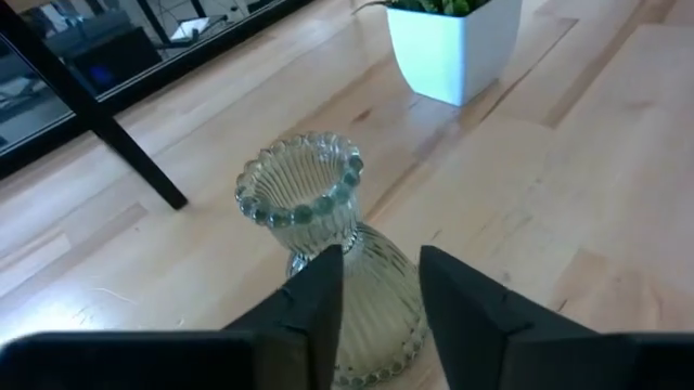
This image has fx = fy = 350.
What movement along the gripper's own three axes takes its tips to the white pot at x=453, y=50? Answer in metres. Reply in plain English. It's 0.055 metres right, 0.068 metres up and 0.142 metres forward.
